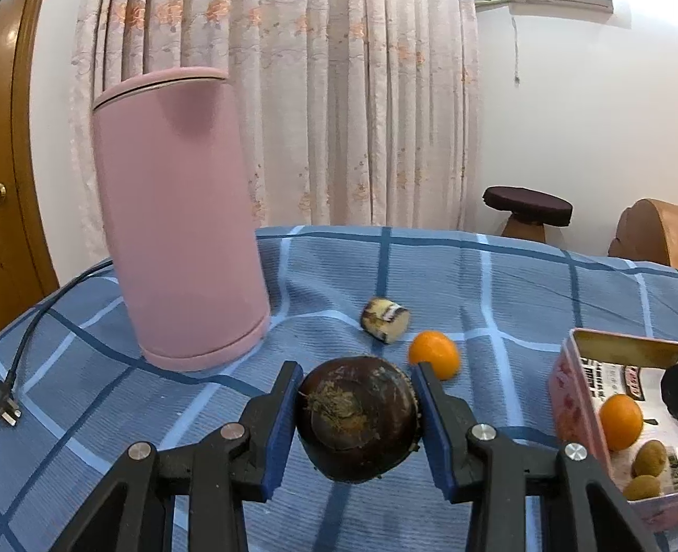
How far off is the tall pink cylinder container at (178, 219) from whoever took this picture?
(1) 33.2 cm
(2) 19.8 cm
2
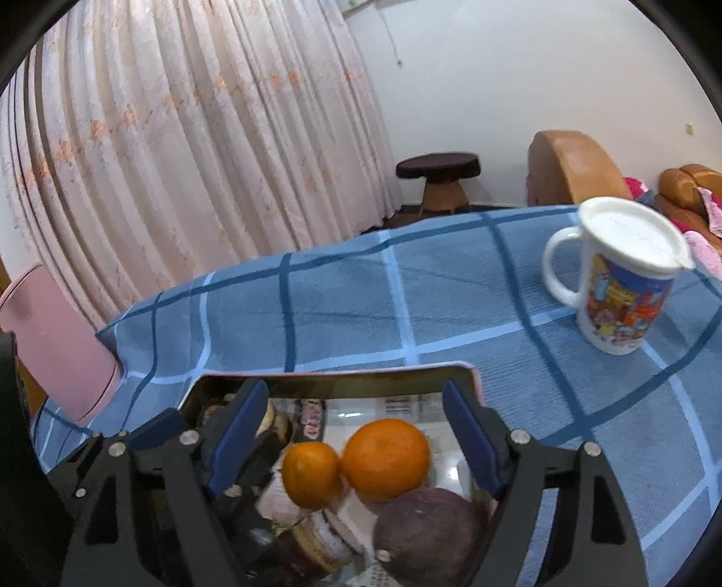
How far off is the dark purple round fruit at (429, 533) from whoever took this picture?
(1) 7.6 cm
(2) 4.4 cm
1
